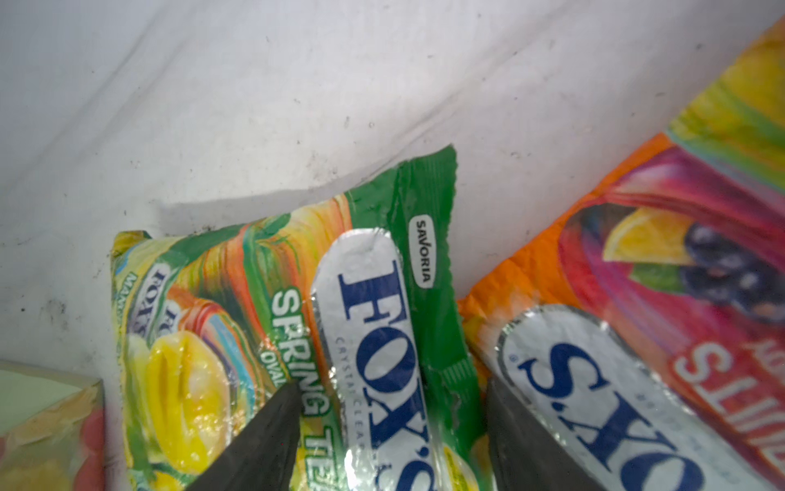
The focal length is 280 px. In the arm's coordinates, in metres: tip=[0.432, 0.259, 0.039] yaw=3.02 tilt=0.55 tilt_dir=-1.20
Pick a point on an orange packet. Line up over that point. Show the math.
Orange packet: at (637, 276)
Where the gripper would land: (390, 396)
Gap right in the image ≈ 0.068 m
Gap up in the image ≈ 0.043 m
Image right, in the arm's axes = (cos(yaw), sin(yaw)) = (cos(3.02), sin(3.02)) = (-0.993, 0.121)
Image up, in the arm's axes = (-sin(yaw), cos(yaw)) = (-0.121, -0.993)
Move = gap right × image right + gap up × image up = 0.068 × (-0.993, 0.121) + 0.043 × (-0.121, -0.993) = (-0.073, -0.034) m
Target = tip + move = (0.432, 0.259) + (-0.073, -0.034) = (0.359, 0.225) m
Distance to move = √((-0.073)² + (-0.034)²) = 0.081 m
Lined up before moving (within 0.02 m)? 0.081 ≥ 0.02, so no
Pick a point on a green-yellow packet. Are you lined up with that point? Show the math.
Green-yellow packet: at (212, 340)
Where the gripper would land: (390, 396)
Gap right in the image ≈ -0.056 m
Gap up in the image ≈ 0.019 m
Image right, in the arm's axes = (cos(yaw), sin(yaw)) = (cos(3.02), sin(3.02)) = (-0.993, 0.121)
Image up, in the arm's axes = (-sin(yaw), cos(yaw)) = (-0.121, -0.993)
Move = gap right × image right + gap up × image up = -0.056 × (-0.993, 0.121) + 0.019 × (-0.121, -0.993) = (0.053, -0.026) m
Target = tip + move = (0.432, 0.259) + (0.053, -0.026) = (0.485, 0.233) m
Distance to move = √(0.053² + (-0.026)²) = 0.059 m
Lined up (within 0.02 m)? 0.059 ≥ 0.02, so no
